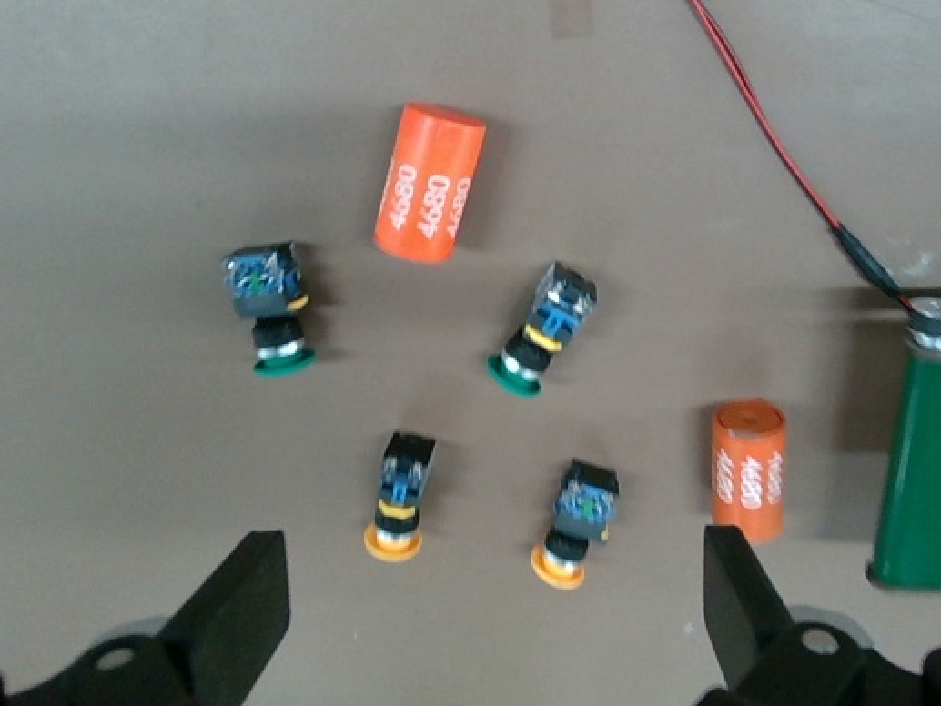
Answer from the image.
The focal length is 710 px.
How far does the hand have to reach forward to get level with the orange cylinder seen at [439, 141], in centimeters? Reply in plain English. In the gripper's forward direction, the gap from the tips to the orange cylinder seen at [439, 141] measures 22 cm.
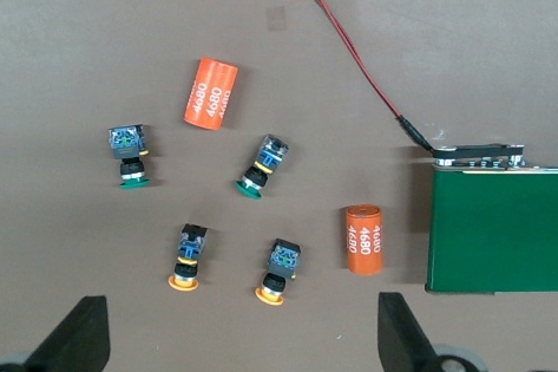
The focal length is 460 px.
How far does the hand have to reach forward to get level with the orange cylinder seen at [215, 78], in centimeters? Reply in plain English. In the gripper's forward direction, the gap from the tips to the orange cylinder seen at [215, 78] measures 39 cm.
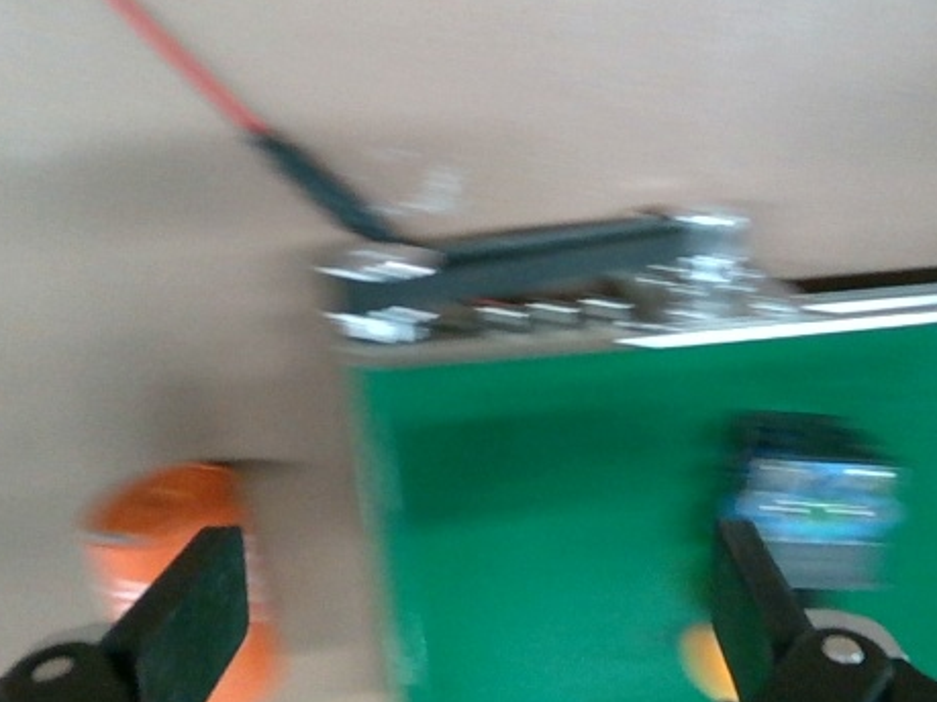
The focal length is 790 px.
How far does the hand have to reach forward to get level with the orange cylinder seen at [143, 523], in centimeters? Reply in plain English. In the gripper's forward direction, the gap from the tips to the orange cylinder seen at [143, 523] measures 9 cm.
